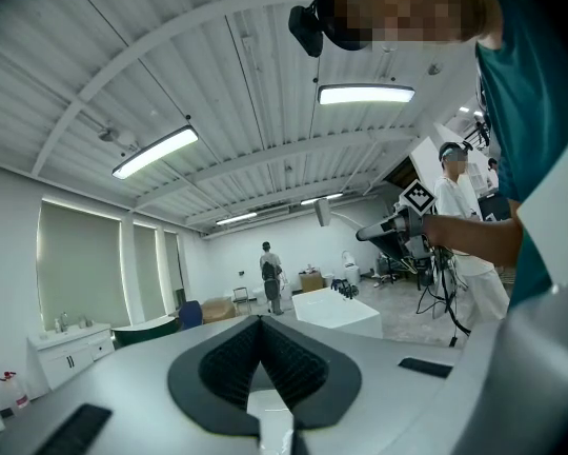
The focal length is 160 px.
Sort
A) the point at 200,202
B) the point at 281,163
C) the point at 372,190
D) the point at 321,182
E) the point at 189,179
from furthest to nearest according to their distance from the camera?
the point at 372,190, the point at 321,182, the point at 200,202, the point at 281,163, the point at 189,179

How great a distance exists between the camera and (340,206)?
196.45 inches

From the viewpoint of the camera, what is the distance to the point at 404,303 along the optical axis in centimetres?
231.8

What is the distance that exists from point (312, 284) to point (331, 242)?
1469 mm

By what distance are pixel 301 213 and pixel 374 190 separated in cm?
245.9

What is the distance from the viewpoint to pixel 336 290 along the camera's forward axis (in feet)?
8.171

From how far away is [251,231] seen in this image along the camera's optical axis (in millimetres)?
5083

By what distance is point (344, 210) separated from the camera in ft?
16.373

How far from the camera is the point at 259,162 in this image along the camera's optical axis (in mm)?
2342

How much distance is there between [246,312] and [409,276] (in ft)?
14.336

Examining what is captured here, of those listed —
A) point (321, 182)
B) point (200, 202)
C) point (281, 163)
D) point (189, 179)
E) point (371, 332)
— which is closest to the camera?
point (371, 332)

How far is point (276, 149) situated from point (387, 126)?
79.29 inches

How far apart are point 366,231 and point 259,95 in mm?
1823

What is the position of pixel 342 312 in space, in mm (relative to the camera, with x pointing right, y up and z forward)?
(654, -910, 1572)

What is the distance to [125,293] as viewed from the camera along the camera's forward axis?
1921mm

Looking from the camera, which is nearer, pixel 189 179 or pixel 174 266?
pixel 189 179

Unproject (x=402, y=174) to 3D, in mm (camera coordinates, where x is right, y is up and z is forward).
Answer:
(3264, 1467, 3834)

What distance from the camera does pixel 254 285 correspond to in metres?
4.862

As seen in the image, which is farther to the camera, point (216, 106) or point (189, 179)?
point (189, 179)

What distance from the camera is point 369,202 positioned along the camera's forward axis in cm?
506.6

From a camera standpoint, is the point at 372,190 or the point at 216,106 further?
the point at 372,190

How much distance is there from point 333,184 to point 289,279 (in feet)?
10.244

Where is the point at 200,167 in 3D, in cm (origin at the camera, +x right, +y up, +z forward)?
(-134.2, 99.5, 230.4)
